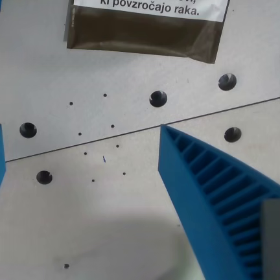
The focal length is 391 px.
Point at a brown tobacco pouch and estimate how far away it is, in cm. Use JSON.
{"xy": [149, 14], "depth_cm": 36.2}
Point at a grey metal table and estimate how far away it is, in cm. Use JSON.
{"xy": [88, 228], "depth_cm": 47.2}
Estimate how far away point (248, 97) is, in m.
0.406
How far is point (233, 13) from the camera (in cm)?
37.0
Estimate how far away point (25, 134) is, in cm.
41.8
